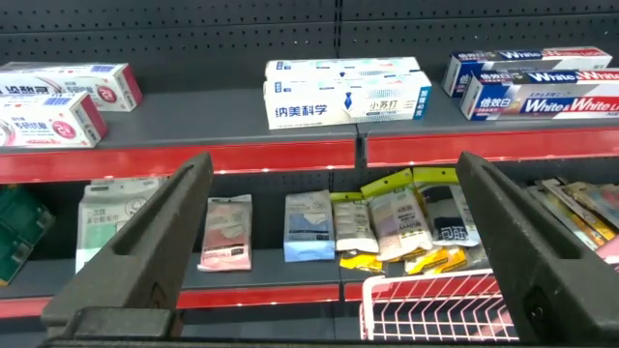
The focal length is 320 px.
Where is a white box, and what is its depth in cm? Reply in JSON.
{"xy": [45, 121], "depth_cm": 39.2}
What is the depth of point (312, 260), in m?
0.754
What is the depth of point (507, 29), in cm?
61.5
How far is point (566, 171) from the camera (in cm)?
87.9
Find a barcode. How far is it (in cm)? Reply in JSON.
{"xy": [52, 101], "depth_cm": 39.0}
